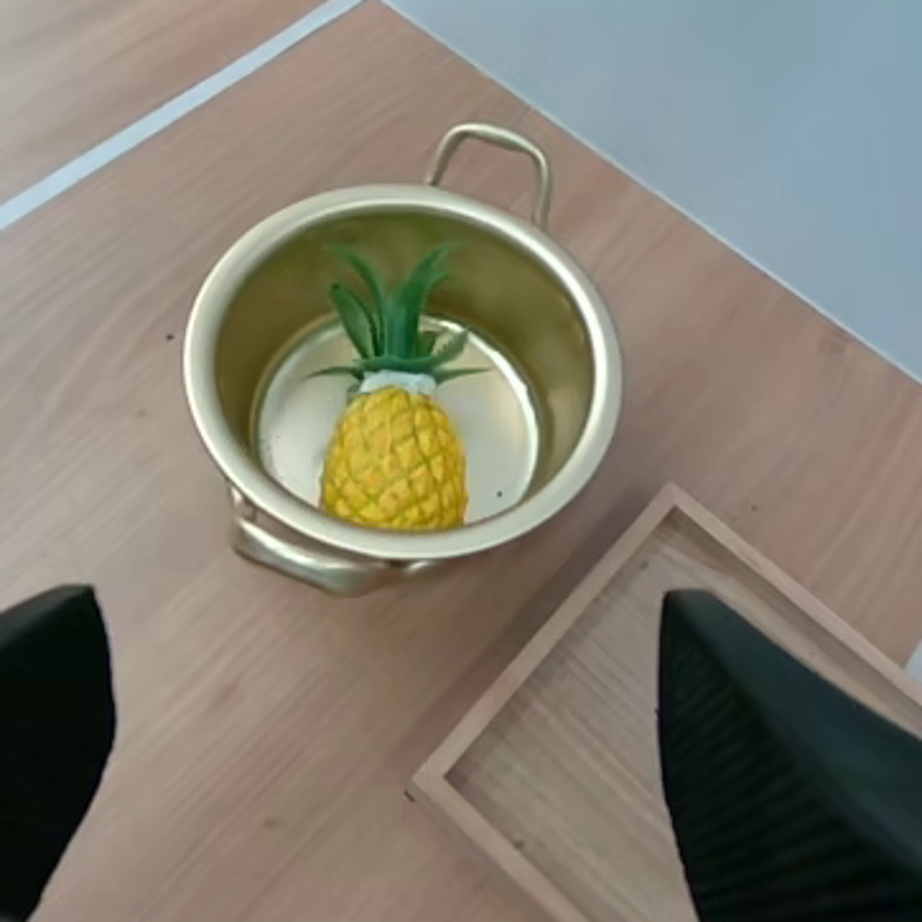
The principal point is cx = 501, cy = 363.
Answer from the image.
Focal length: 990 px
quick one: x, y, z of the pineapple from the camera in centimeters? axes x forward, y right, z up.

[36.3, -3.8, -3.6]

